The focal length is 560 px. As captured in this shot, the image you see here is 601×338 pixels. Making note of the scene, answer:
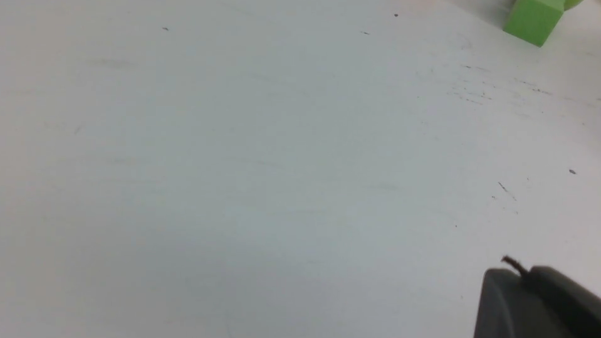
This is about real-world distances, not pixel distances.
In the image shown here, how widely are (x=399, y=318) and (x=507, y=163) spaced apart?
148 mm

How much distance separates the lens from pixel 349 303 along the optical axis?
0.786 ft

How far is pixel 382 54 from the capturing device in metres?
0.399

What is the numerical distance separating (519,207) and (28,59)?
27.6 cm

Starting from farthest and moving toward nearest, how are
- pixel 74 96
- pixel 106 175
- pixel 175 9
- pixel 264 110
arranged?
pixel 175 9 > pixel 264 110 > pixel 74 96 > pixel 106 175

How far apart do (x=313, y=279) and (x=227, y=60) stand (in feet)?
0.525

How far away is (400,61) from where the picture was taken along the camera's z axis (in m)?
0.398

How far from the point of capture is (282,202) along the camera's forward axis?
0.271 metres

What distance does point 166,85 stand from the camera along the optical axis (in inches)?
12.28

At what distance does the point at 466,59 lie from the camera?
0.426 metres

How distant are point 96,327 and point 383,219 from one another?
14.2cm

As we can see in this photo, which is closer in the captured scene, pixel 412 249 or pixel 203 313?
pixel 203 313

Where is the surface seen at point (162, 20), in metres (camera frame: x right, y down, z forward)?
(-0.087, -0.093, 0.356)

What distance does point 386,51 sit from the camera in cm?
40.4

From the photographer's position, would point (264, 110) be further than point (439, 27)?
No

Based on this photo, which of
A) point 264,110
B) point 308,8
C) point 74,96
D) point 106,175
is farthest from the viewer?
point 308,8

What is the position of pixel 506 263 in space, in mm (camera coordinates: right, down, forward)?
(102, 47, 282)

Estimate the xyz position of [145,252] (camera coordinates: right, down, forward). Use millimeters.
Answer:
(-63, 34, 232)

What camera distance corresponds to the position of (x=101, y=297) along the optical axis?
0.699 feet

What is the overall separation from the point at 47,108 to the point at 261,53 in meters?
0.136

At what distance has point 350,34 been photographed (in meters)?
0.408

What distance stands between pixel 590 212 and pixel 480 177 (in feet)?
0.221

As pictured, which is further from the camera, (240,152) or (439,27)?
(439,27)
